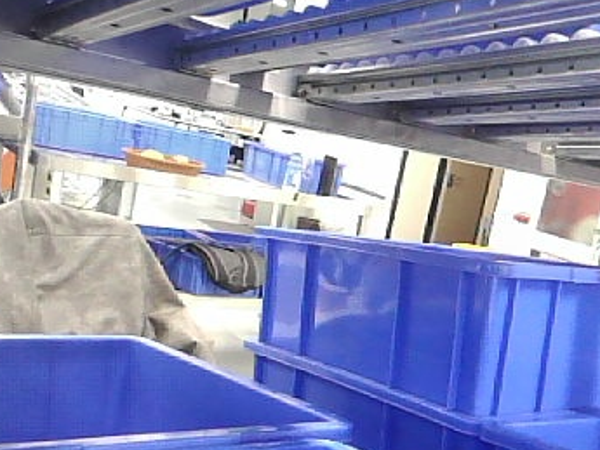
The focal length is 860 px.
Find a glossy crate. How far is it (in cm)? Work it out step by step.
Pixel: (482, 334)
Endpoints: (452, 409), (474, 251)
Size in the image = sqrt((474 - 452)^2 + (409 - 251)^2) = 160 px
True size ≈ 15.9 cm
Distance from the camera = focal length * true size / size in the image = 860 * 15.9 / 160 = 85.5 cm
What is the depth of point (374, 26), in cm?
70.3
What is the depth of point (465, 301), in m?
0.840
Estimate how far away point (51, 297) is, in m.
1.909
